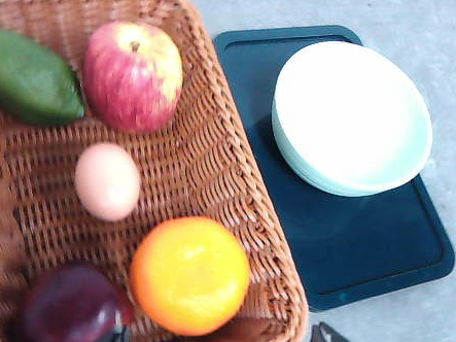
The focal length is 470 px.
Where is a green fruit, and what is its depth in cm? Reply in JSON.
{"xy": [22, 76], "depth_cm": 31.2}
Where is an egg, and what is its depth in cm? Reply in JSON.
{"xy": [106, 177], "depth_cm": 31.3}
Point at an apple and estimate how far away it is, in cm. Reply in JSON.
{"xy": [132, 64], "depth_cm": 31.2}
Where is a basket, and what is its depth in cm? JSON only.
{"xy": [18, 221], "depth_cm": 32.7}
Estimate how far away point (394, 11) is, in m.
0.53
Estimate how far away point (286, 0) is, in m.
0.49
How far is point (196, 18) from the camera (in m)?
0.37
